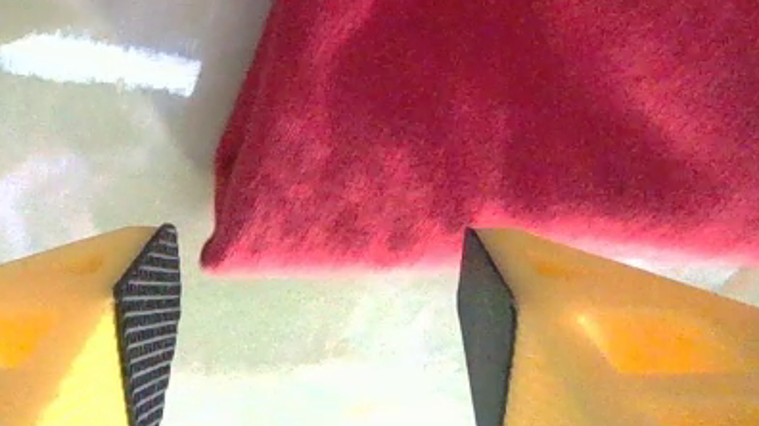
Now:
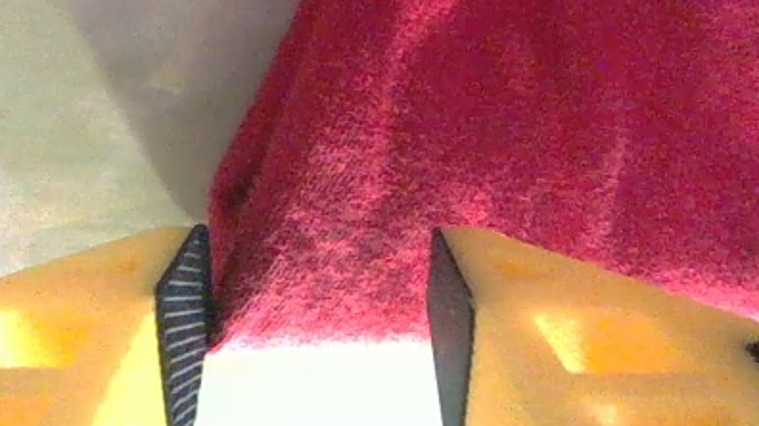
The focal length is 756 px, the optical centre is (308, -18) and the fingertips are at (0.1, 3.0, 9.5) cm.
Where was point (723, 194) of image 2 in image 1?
[592, 147]
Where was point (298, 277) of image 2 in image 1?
[274, 211]
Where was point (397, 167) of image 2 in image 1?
[337, 133]
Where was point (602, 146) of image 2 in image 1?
[489, 112]
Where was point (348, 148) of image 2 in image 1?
[299, 120]
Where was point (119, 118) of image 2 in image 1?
[149, 110]
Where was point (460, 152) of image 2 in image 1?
[381, 121]
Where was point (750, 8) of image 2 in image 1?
[587, 9]
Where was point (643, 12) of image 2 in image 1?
[507, 15]
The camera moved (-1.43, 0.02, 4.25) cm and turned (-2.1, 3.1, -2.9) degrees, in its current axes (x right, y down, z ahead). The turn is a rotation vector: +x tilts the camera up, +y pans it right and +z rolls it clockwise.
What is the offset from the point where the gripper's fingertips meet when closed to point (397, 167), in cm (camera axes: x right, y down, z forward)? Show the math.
In image 1: (337, 133)
Lens distortion: small
Corrected for the turn = (337, 133) rotated by (2.1, -3.1, 2.9) degrees = (289, 105)
Disparity in x = 289 − 397 = -108 px
Pixels from centre = 289 − 308 = -19 px
Depth = (focal length × move right − pixels from centre × move ahead) ÷ disparity = (756 × (-1.43) − (-19) × 4.25) ÷ (-108) = (-1081.08 − (-80.75)) ÷ (-108) = -1000.33 ÷ (-108) = 9.3 cm
Right of the camera = (x − centre x) × depth ÷ focal length = (397 − 308) × 9.3 ÷ 756 = 1.1 cm
Down from the camera = (y − centre y) × depth ÷ focal length = (167 − (-18)) × 9.3 ÷ 756 = 2.3 cm
Offset = (right, down, depth) − fingertips = (1.1, 2.3, 9.3) − (0.1, 3.0, 9.5) = (1.0, -0.7, -0.2) cm
Would closing now pinch that exact spot? yes
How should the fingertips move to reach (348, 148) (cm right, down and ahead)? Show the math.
In image 1: (299, 120)
Lens distortion: small
Corrected for the turn = (299, 120) rotated by (2.1, -3.1, 2.9) degrees = (252, 90)
Disparity in x = 252 − 348 = -96 px
Pixels from centre = 252 − 308 = -56 px
Depth = (focal length × move right − pixels from centre × move ahead) ÷ disparity = (756 × (-1.43) − (-56) × 4.25) ÷ (-96) = (-1081.08 − (-238)) ÷ (-96) = -843.08 ÷ (-96) = 8.8 cm
Right of the camera = (x − centre x) × depth ÷ focal length = (348 − 308) × 8.8 ÷ 756 = 0.5 cm
Down from the camera = (y − centre y) × depth ÷ focal length = (148 − (-18)) × 8.8 ÷ 756 = 1.9 cm
Offset = (right, down, depth) − fingertips = (0.5, 1.9, 8.8) − (0.1, 3.0, 9.5) = (0.4, -1.1, -0.7) cm
Would closing now pinch that exact spot? maybe
